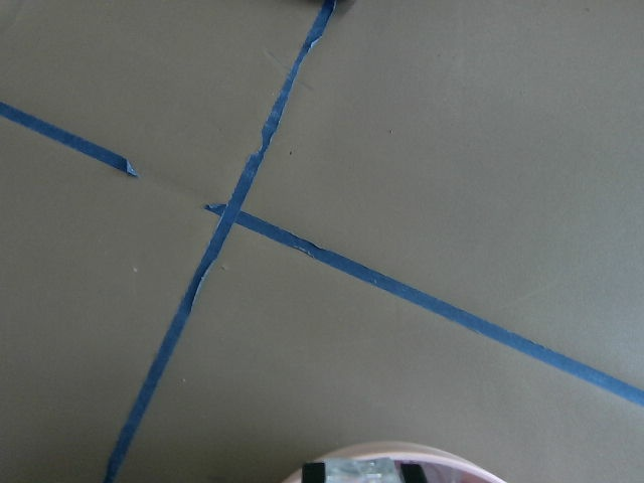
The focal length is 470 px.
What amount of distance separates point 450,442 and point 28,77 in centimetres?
40.6

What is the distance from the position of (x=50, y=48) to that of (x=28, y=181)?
102 millimetres

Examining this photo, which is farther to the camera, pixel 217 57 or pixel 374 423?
pixel 217 57

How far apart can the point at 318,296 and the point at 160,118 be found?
6.90 inches

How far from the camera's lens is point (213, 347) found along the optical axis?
0.330m

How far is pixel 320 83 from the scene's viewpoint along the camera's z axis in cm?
34.2

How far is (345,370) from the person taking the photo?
32.7 centimetres

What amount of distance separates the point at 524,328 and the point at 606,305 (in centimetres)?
5.9

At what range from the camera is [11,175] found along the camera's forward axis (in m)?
0.343

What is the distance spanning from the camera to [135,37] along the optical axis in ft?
1.144

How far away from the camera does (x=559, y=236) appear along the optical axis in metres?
0.329

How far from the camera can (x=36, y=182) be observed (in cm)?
34.2

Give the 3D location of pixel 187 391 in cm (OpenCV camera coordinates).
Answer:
(-9.6, 10.7, 32.8)

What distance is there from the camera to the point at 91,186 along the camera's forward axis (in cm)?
34.1

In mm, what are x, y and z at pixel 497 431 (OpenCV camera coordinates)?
(120, 132, 320)
